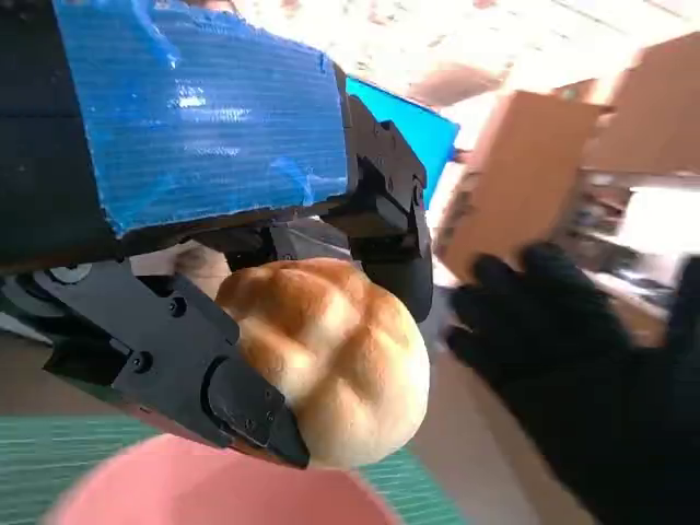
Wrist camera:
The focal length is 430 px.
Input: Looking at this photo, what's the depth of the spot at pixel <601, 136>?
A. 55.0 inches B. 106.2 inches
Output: B
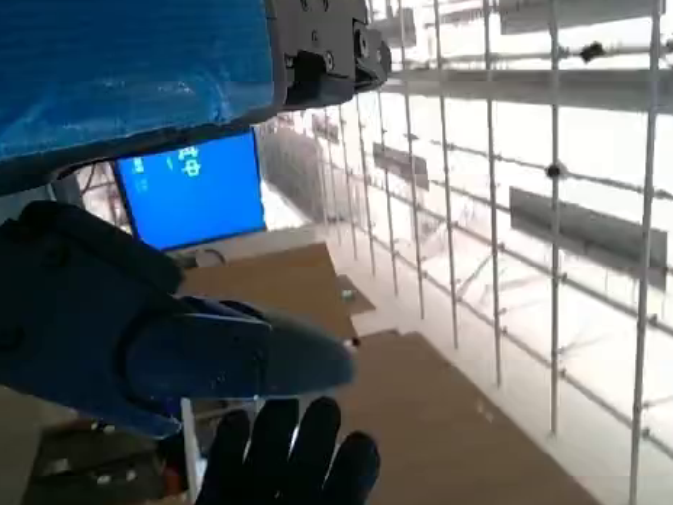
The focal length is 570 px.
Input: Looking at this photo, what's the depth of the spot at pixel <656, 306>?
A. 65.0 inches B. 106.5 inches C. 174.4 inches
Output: B
